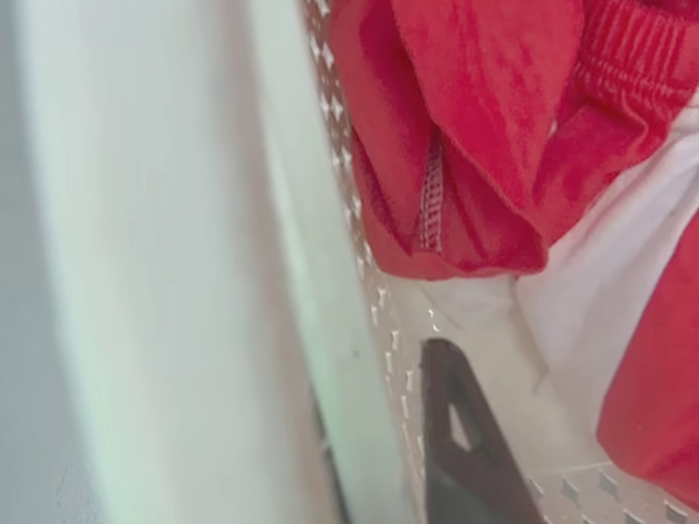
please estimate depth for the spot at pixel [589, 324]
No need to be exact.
Its depth is about 20 cm.
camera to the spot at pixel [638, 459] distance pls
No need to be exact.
I'd say 20 cm.
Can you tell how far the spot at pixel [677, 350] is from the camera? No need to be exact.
Approximately 19 cm.
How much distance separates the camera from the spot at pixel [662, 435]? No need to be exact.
It's about 19 cm away.
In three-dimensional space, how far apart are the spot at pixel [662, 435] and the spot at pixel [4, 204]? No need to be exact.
I'd say 40 cm.
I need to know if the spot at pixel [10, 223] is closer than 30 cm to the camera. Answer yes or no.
no
